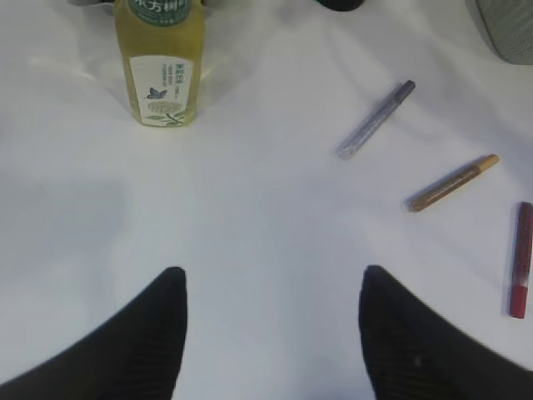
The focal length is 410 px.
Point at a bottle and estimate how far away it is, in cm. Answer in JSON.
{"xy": [161, 62], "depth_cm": 28.7}
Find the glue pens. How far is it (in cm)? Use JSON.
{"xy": [452, 182], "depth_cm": 44.8}
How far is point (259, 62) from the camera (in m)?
0.44
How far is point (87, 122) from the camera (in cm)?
38.5
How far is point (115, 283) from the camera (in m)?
0.35
